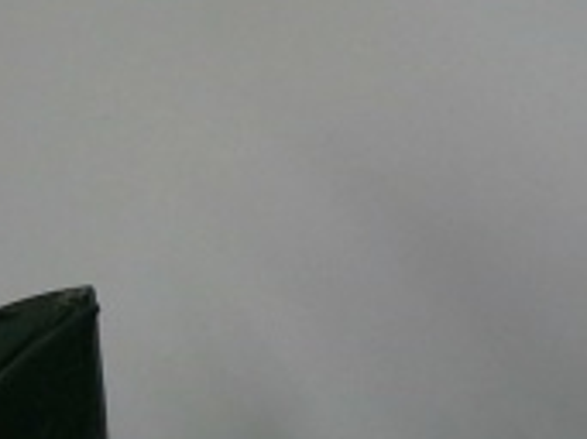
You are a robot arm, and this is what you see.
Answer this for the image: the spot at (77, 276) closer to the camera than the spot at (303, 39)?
yes
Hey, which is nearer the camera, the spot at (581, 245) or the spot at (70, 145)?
spot at (581, 245)
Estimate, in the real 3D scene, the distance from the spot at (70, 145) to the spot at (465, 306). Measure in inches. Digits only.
4.3
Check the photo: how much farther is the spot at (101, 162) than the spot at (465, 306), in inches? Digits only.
1.7
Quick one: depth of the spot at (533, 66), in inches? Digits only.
7.5
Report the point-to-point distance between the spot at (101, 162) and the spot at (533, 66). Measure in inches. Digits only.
4.5
